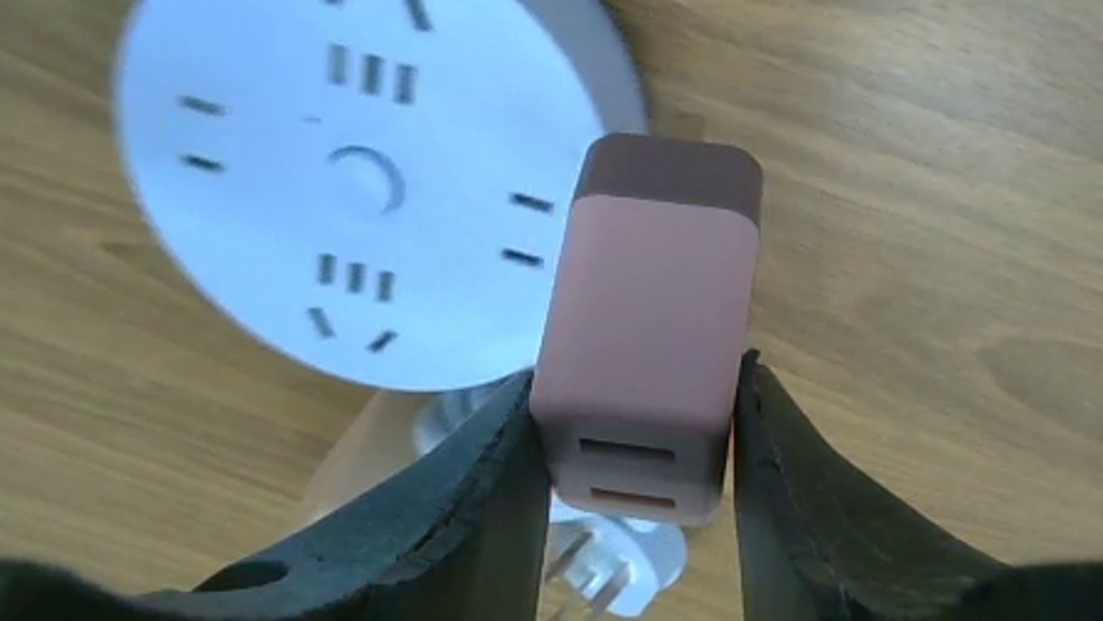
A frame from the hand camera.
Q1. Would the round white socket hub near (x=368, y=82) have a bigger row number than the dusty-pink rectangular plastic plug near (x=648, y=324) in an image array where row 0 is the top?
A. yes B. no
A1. B

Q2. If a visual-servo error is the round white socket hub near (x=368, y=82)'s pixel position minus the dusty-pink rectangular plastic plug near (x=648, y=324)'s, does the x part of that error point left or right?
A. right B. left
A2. B

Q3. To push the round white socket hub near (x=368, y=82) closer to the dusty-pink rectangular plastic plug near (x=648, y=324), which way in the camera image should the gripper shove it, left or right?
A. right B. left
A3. A

